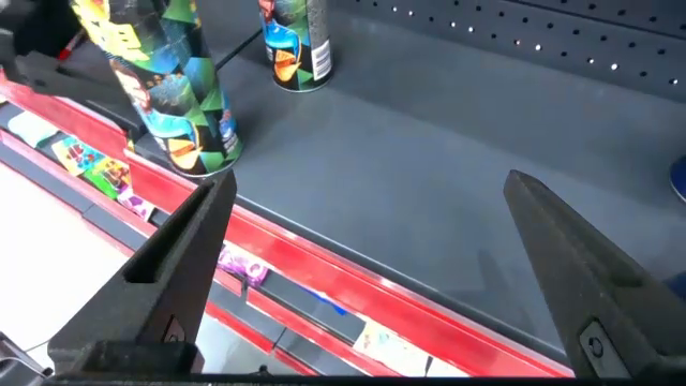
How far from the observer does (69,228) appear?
130.0 cm

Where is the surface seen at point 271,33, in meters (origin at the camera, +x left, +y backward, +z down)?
(0.062, -0.316, -0.144)

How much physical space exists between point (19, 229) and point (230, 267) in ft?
3.716

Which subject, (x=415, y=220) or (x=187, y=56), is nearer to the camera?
(x=187, y=56)

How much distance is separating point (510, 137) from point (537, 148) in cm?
2.4

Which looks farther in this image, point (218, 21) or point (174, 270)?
point (218, 21)

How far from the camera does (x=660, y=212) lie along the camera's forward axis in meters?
0.270

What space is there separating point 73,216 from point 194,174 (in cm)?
132.4

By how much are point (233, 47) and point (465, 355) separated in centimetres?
39.3

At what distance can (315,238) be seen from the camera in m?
0.264

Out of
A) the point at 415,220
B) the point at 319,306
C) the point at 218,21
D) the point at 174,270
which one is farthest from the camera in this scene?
the point at 319,306

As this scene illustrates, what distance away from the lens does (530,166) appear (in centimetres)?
29.9

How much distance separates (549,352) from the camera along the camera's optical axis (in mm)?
214

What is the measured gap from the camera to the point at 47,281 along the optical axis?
3.962 ft

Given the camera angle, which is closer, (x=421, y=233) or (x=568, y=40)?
(x=421, y=233)

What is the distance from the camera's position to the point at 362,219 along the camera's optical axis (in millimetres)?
272

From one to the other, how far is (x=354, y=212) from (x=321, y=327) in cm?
42.3

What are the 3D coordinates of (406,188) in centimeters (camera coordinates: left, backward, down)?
(-5.4, -28.9, -0.5)

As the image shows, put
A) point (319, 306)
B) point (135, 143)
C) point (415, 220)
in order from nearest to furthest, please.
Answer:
point (415, 220) → point (135, 143) → point (319, 306)

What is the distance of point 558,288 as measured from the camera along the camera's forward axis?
9.2cm

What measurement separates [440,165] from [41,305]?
1433mm

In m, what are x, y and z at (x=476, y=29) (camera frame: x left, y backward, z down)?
(-0.152, -0.396, -0.186)

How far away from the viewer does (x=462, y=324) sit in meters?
0.225
